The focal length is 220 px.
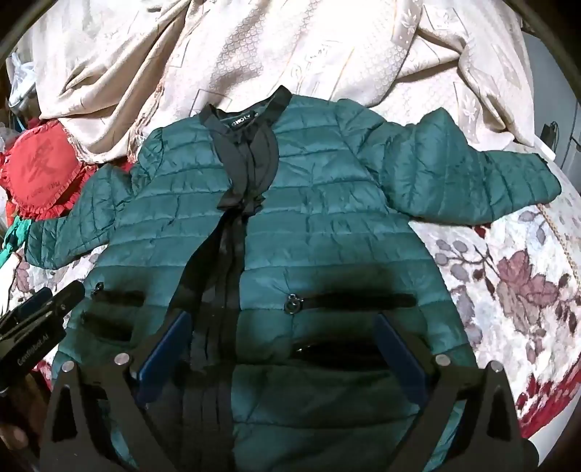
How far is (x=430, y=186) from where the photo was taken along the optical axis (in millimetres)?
226

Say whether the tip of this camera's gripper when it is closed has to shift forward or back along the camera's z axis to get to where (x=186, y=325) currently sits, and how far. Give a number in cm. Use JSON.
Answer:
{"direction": "back", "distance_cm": 2.9}

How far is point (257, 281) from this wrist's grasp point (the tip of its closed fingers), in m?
0.071

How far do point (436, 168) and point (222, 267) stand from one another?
281mm

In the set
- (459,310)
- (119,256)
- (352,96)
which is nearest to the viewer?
(459,310)

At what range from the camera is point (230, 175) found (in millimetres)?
322

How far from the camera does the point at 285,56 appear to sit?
0.318 m

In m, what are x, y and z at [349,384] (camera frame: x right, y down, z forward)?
(0.047, 0.093, 0.127)

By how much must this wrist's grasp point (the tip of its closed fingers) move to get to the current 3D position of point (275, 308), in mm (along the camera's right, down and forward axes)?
(-6, 13, 48)

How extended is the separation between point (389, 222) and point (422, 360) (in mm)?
198

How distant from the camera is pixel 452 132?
20.7 centimetres

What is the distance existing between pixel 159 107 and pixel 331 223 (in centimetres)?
44.2

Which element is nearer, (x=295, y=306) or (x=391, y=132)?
(x=295, y=306)

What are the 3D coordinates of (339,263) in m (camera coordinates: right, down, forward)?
(0.053, 0.014, 0.199)

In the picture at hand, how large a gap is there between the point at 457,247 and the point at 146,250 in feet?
1.342

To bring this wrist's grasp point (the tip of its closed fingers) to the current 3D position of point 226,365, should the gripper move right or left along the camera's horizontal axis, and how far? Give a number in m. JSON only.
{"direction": "left", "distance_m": 0.042}

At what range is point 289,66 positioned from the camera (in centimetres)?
32.7

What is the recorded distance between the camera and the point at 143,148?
1.167 ft

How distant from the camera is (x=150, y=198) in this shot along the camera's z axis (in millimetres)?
321

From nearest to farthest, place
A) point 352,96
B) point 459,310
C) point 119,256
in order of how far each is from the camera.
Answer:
1. point 459,310
2. point 119,256
3. point 352,96

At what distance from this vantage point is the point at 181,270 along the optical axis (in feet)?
0.717

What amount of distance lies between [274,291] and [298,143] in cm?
22.8

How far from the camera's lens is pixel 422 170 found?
0.741 feet

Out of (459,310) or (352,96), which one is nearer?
(459,310)

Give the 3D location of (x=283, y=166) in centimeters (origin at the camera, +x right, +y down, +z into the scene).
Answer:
(0.3, -11.8, 30.9)

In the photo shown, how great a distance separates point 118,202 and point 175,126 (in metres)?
0.176

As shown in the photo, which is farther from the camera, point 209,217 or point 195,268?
point 209,217
